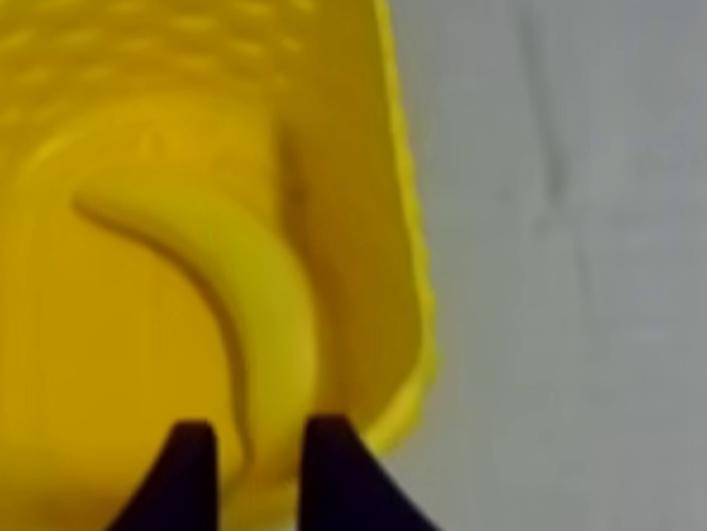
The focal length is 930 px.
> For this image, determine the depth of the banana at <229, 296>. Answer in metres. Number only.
0.381
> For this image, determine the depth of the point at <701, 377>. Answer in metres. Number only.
0.366
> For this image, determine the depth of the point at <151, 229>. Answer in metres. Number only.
0.395
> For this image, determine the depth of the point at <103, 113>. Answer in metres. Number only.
0.410
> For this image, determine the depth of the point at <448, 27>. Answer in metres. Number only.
0.443
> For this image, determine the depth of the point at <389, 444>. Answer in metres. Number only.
0.239
